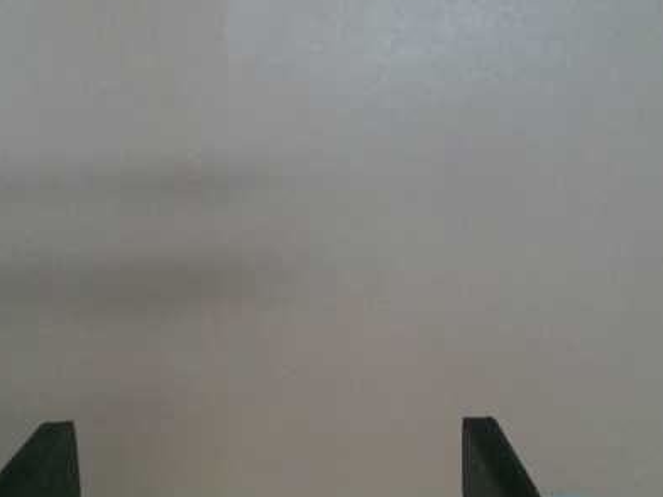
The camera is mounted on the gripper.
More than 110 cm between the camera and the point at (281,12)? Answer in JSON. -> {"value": false}
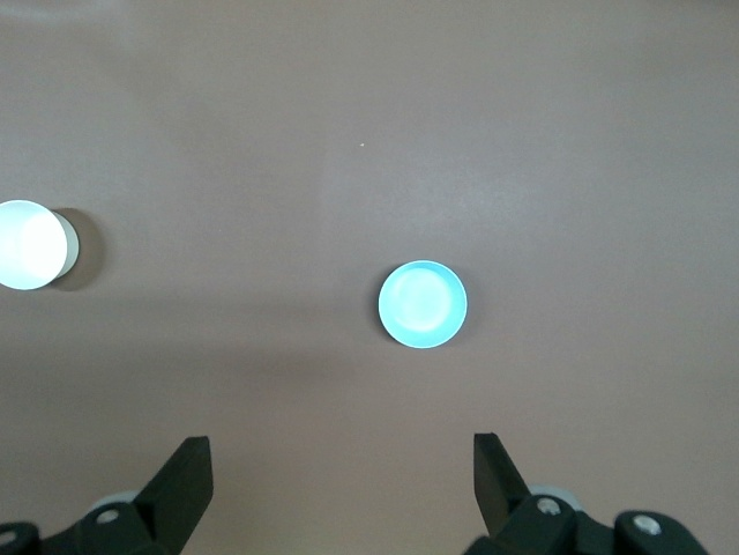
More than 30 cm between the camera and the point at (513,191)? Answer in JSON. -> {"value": true}
